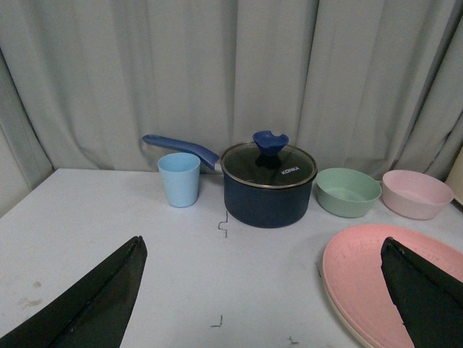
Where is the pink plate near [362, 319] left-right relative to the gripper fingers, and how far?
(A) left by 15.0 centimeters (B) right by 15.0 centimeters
(B)

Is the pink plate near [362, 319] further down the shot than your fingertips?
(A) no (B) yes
(B)

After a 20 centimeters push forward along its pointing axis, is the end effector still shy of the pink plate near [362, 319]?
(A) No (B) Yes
(A)

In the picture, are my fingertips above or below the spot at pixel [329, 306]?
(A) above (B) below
(A)

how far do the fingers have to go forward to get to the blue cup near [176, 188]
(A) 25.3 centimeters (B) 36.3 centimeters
(B)

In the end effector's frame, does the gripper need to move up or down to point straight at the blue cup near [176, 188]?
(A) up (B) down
(B)

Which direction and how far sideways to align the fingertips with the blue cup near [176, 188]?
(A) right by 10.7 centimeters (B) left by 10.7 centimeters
(B)

